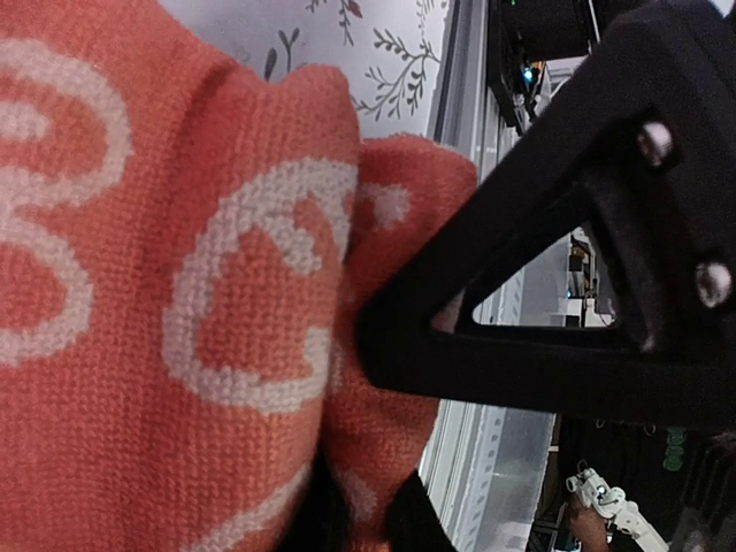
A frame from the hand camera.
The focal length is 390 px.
Operator: Give me the depth of point (224,15). Answer in cm. Number only.
Robot: 7.1
Operator: Distance of point (458,534) relative to the cloth seen at (174,288)? Answer in cm. Number only.
Robot: 22.1
Operator: If I'm looking through this camera, how far away is the cloth seen at (174,288)? Answer in cm. Number only.
Robot: 4.8
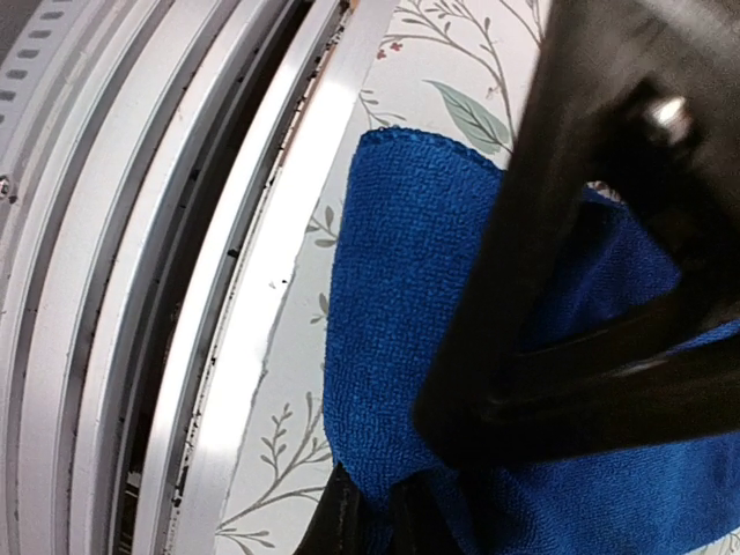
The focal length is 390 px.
Operator: Give me the depth of the blue towel seen at (393,289). Answer in cm. Number only.
Robot: 8.4
Operator: Distance of point (74,175) relative to point (126,141)? Answer in cm. Number only.
Robot: 2.4
Operator: If I'm looking through this camera, how far away is point (96,442)? Answer in cm. Number only.
Robot: 10.5
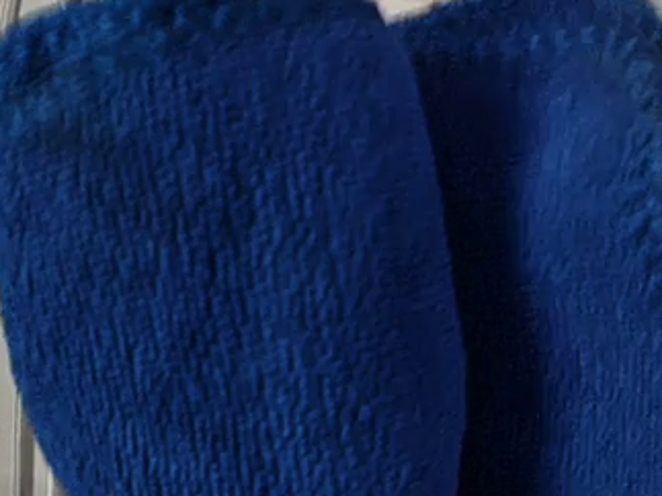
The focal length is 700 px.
Operator: Give me the depth of the blue towel seen at (238,345). Answer in cm. Number only.
Robot: 6.9
Operator: Distance of the blue towel seen at (238,345) relative to point (638,121)? Answer in cm. Number only.
Robot: 5.4
Operator: If I'm looking through this camera, how far away is point (359,441)? Answer in cm. Number only.
Robot: 6.8
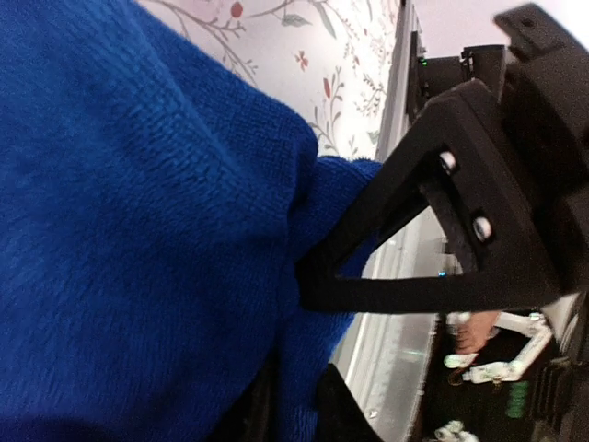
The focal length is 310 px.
Operator: Give me the depth of the towel seen at (138,231). Answer in cm. Number only.
Robot: 6.2
Operator: Distance of point (325,324) relative to the towel seen at (138,231)? Answer in cm. Number only.
Robot: 6.1
Operator: If I'm looking through this camera, how far away is point (44,145)? Answer in cm. Number only.
Robot: 4.3
